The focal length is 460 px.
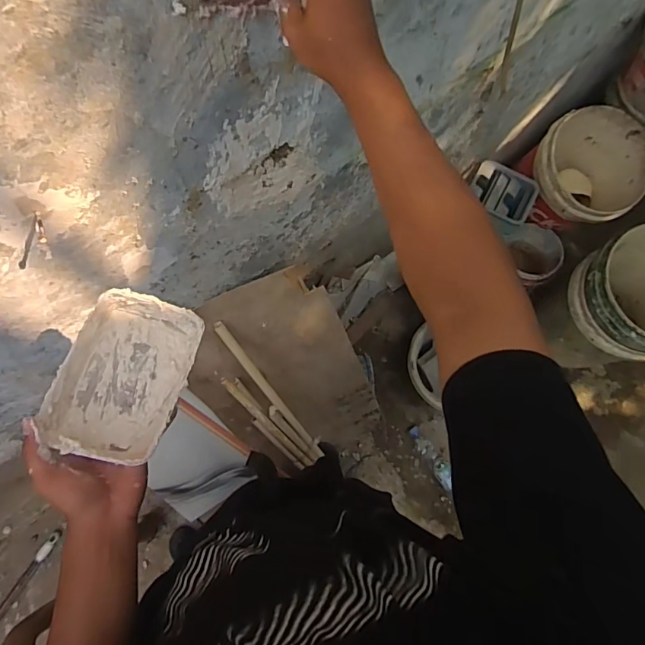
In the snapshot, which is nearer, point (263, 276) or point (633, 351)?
point (263, 276)

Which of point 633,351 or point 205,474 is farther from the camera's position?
point 205,474

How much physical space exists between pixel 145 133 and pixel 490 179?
1111 millimetres

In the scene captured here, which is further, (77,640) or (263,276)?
(263,276)

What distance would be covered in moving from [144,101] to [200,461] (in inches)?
44.74

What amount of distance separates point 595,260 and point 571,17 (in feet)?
1.86

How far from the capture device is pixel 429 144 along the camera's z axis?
14.98 inches

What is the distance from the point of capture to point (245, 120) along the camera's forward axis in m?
0.60

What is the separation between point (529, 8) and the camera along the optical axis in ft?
2.75

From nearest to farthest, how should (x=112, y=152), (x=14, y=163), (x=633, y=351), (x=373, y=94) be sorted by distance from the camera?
(x=373, y=94)
(x=14, y=163)
(x=112, y=152)
(x=633, y=351)

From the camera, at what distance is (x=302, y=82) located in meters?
0.61

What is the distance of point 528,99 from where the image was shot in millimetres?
1243

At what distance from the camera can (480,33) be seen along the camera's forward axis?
0.81 m

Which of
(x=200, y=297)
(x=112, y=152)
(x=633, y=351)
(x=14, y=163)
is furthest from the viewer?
(x=633, y=351)

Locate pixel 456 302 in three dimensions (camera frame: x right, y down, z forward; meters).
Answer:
(0.105, -0.016, 0.361)

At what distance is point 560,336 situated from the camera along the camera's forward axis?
146.4 centimetres

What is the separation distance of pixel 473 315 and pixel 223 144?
428mm

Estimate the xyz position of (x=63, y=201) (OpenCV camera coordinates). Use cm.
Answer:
(-29.2, -13.7, 52.1)

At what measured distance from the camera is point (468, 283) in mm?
355

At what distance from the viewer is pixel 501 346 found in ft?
1.10

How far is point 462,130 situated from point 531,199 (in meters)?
0.38

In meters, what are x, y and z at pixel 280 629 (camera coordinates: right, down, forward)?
(-0.026, 0.191, 0.287)

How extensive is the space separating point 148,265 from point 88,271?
10.3 cm
